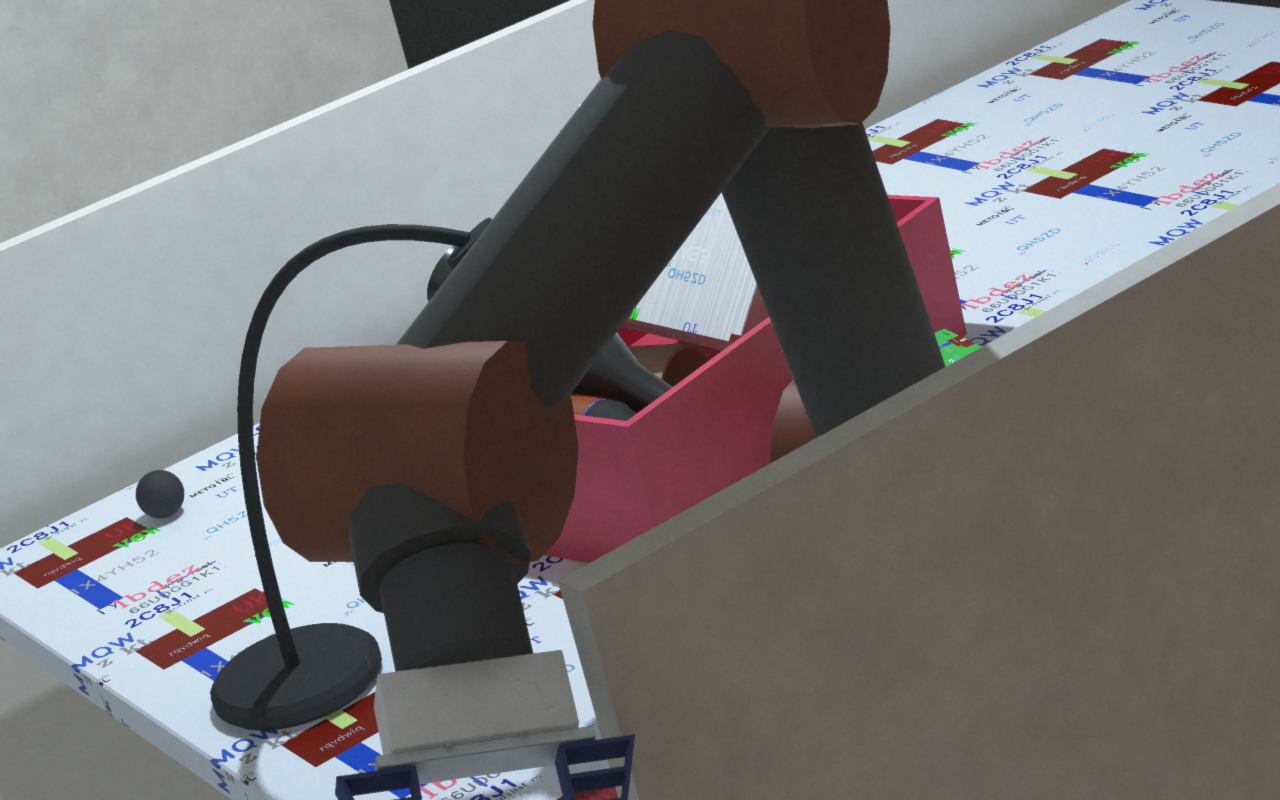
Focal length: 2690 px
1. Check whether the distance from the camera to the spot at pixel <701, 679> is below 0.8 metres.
No.
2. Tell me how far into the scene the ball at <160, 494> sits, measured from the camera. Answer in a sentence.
It's about 2.19 metres away.
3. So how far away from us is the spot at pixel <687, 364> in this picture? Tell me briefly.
About 2.14 metres.
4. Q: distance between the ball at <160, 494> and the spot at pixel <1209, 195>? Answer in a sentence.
They're about 0.92 metres apart.
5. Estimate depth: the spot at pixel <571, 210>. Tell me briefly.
Somewhere near 1.31 metres.
